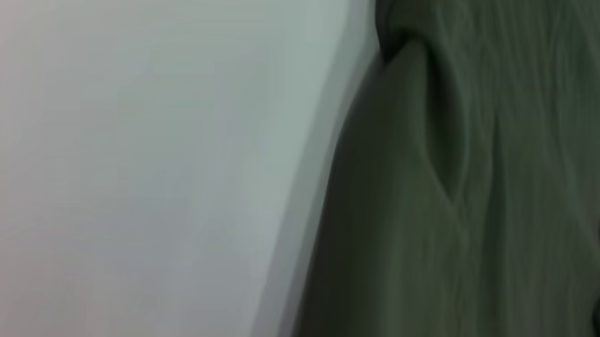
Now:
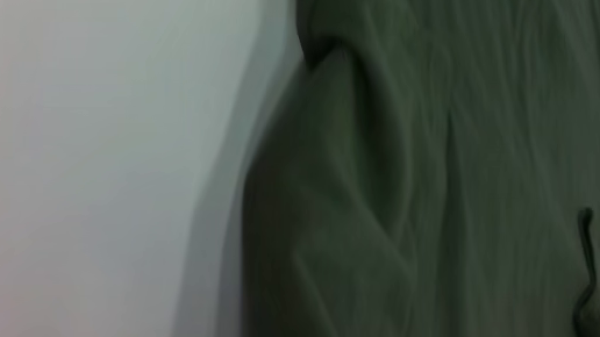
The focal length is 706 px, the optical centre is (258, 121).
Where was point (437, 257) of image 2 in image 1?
[483, 233]
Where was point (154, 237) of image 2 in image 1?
[276, 173]
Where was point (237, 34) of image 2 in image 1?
[335, 21]
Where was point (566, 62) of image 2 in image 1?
[593, 83]
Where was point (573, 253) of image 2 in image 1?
[595, 257]
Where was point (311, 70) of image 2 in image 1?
[386, 61]
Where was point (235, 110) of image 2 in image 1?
[332, 83]
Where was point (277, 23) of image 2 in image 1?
[363, 16]
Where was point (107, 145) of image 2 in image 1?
[247, 95]
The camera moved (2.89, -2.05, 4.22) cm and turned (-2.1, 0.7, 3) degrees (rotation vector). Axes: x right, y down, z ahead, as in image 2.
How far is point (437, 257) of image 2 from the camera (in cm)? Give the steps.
Same point in image 1: (483, 233)
Lens distortion: small
Without the rotation = (483, 233) rotated by (2.1, -0.7, -3) degrees = (477, 195)
Disparity in y = 195 - 257 = -62 px
Pixels from centre = 195 - 121 = 74 px
Depth = (focal length * move down - pixels from centre * move ahead) / disparity = (706 * (-2.05) - 74 * 4.22) / (-62) = (-1447.3 - 312.28) / (-62) = -1759.58 / (-62) = 28.4 cm
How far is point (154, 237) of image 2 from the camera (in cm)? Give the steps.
Same point in image 1: (276, 173)
Lens distortion: small
Without the rotation = (276, 173) rotated by (2.1, -0.7, -3) degrees = (269, 146)
Disparity in x = 269 - 154 = 115 px
Pixels from centre = 269 - 258 = 11 px
Depth = (focal length * move right - pixels from centre * move ahead) / disparity = (706 * 2.89 - 11 * 4.22) / 115 = (2040.34 - 46.42) / 115 = 1993.92 / 115 = 17.3 cm
